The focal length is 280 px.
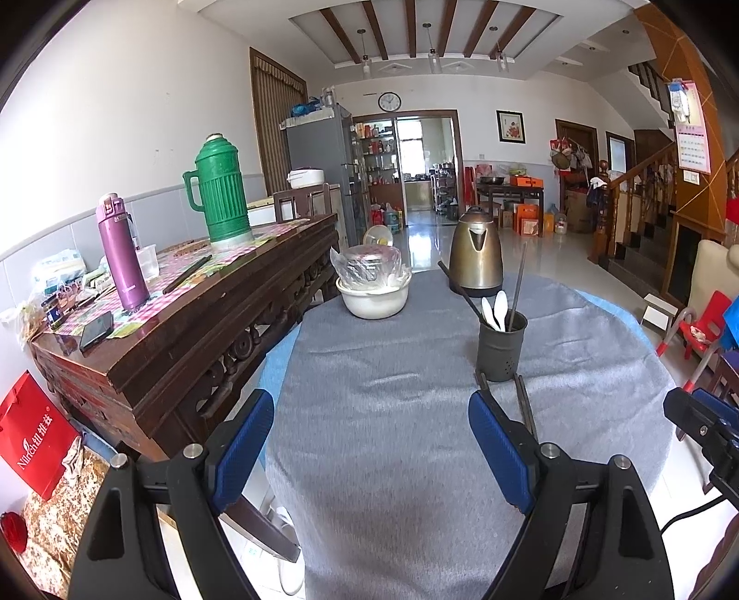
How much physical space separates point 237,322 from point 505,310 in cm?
46.8

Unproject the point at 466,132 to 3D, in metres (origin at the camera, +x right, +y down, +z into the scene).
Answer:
(1.556, -2.926, 3.623)

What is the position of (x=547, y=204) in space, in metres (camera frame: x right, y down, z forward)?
(3.048, -1.919, 3.861)

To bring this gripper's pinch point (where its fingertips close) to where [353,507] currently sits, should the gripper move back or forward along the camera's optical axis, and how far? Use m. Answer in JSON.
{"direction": "forward", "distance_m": 0.142}

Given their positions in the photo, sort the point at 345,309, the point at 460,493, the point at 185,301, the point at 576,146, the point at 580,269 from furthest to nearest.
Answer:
the point at 576,146 → the point at 580,269 → the point at 345,309 → the point at 185,301 → the point at 460,493

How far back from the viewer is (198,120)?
1299 mm

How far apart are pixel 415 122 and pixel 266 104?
2744 mm

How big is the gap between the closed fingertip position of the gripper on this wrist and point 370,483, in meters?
0.237

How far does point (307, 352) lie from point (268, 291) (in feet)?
0.536

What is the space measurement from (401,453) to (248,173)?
239.8 centimetres

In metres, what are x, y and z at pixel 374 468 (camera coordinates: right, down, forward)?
(0.008, 0.190, 0.319)

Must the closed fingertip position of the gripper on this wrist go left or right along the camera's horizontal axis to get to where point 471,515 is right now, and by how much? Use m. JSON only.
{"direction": "right", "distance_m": 0.113}

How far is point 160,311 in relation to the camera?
1.123ft

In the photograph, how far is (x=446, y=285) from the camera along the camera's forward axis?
783 millimetres

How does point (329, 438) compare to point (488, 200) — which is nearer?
point (329, 438)

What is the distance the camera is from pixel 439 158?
4154 mm

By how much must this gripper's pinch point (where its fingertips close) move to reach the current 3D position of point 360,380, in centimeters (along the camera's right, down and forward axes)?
(-1.3, 7.3, 34.2)

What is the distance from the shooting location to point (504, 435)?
0.263 ft

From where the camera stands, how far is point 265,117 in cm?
212.2

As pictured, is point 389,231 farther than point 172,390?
Yes

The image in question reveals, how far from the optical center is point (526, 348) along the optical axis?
19.11 inches

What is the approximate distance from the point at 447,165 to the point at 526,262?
8.407 ft

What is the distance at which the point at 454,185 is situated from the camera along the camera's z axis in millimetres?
4353

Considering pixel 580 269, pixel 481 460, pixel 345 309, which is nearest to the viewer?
pixel 481 460

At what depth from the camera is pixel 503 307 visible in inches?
16.72

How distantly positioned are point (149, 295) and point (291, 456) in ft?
1.292

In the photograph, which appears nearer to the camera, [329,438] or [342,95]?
[329,438]
